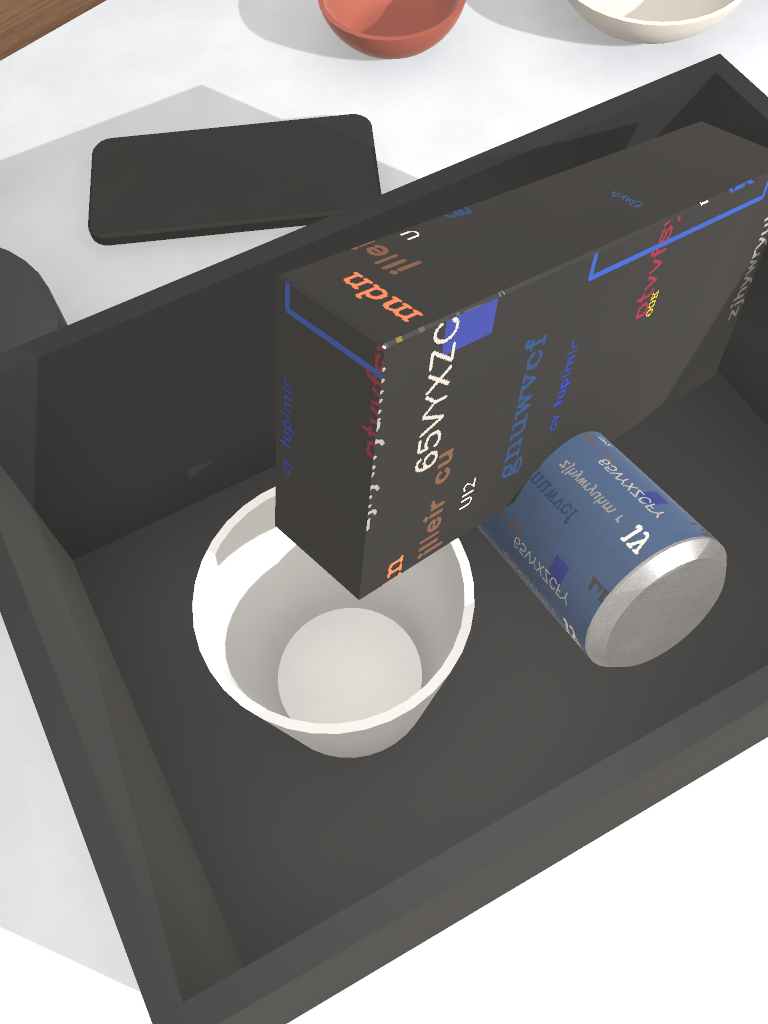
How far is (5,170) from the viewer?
0.505m

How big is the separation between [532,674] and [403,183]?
0.267 meters

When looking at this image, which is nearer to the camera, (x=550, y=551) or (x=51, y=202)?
(x=550, y=551)

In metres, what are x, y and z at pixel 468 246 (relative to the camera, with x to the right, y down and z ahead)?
(0.022, -0.069, 0.250)

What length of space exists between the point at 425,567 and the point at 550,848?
100 millimetres

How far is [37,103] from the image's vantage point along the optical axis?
0.529 metres

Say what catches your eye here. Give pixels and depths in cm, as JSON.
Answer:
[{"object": "phone", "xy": [230, 178], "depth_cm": 48.5}, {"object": "box", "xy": [503, 343], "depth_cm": 24.8}]

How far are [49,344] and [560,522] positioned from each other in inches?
6.58

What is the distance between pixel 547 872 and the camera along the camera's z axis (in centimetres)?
33.2

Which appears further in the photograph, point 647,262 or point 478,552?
point 478,552

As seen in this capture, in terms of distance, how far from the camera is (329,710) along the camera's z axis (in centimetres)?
35.5

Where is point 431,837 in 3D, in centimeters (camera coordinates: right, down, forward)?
(1.7, 11.4, 33.6)

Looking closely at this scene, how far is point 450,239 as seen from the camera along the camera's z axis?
252 mm

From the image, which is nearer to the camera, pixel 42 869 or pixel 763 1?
pixel 42 869

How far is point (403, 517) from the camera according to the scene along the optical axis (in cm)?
26.3

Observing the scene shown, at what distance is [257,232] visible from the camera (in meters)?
0.478

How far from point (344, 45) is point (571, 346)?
0.353 m

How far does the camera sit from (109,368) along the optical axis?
1.028ft
